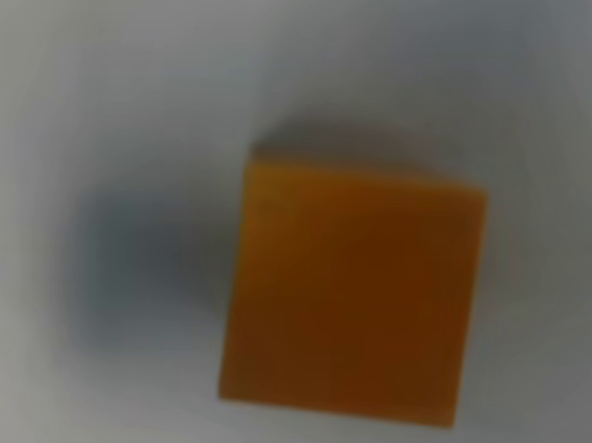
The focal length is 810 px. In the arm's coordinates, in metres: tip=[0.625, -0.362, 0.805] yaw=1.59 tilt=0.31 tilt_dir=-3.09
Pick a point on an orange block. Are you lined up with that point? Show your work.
Orange block: pixel (350, 287)
Where the gripper would land: (275, 369)
Gap right in the image: about 0.013 m
Gap up in the image: about 0.014 m
Image right, in the arm's axes = (cos(yaw), sin(yaw)) = (cos(1.59), sin(1.59)) = (-0.019, 1.000)
Image up, in the arm's axes = (-sin(yaw), cos(yaw)) = (-1.000, -0.019)
Move = gap right * image right + gap up * image up = 0.013 * (-0.019, 1.000) + 0.014 * (-1.000, -0.019) = (-0.014, 0.013) m
Target = tip + move = (0.625, -0.362) + (-0.014, 0.013) = (0.611, -0.349) m
Length of the move = sqrt((-0.014)^2 + 0.013^2) = 0.019 m
Lined up (within 0.02 m)? 0.019 < 0.02, so yes
